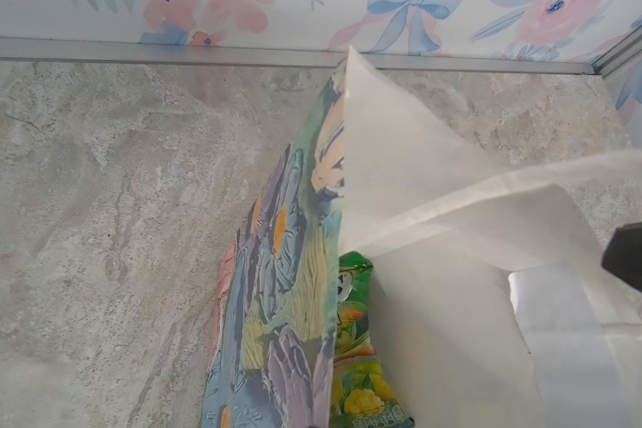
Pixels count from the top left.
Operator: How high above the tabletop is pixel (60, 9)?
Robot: Around 19mm
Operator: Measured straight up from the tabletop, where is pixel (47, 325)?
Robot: Around 0mm
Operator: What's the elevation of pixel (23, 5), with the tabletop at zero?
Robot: Around 21mm
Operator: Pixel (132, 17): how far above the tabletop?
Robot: Around 16mm
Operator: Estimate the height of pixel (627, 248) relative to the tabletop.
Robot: Around 285mm
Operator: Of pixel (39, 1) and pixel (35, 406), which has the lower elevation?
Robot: Pixel (35, 406)
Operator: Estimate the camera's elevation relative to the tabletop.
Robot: Around 365mm
